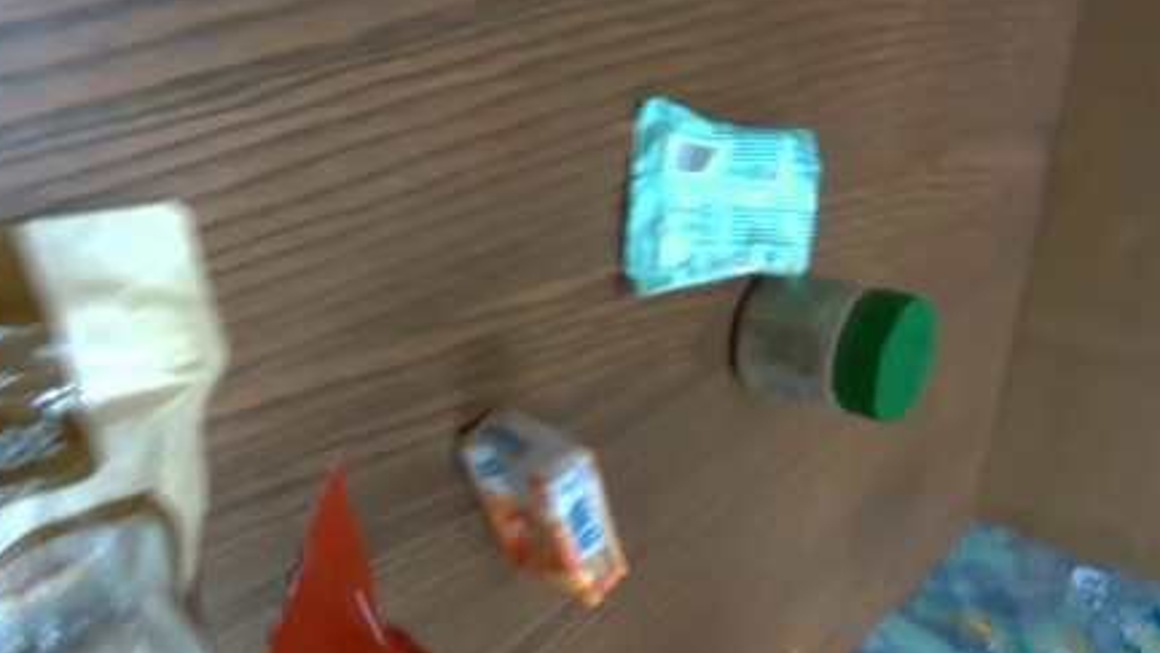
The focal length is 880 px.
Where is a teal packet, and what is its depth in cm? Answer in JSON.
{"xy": [723, 178], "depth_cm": 39.5}
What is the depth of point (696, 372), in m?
0.461
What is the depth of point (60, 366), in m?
0.218
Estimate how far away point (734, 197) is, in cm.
40.2
